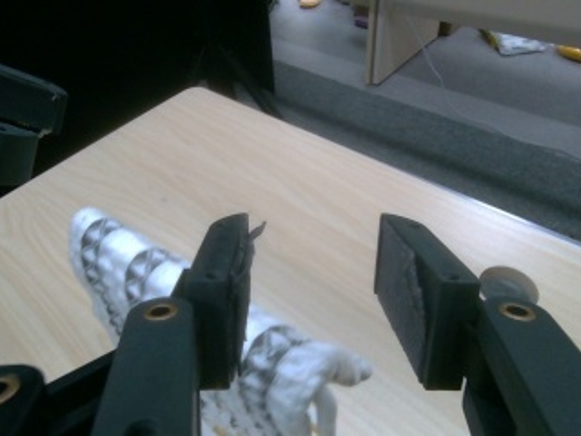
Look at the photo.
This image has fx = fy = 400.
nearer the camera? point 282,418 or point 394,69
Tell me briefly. Comparing how far point 282,418 and point 394,69 are from the camera, the nearer is point 282,418.
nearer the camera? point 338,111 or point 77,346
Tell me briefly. Comparing how far point 338,111 and point 77,346 are from the camera, the nearer is point 77,346.
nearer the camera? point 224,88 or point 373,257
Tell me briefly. Comparing how far point 224,88 and point 373,257 are from the camera, the nearer is point 373,257.
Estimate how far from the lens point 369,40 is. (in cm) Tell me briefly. Seen from the camera, point 369,40 lies at a depth of 162 centimeters.
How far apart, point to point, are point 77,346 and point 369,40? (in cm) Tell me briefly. distance from point 77,346 to point 369,40 is roughly 161 centimeters
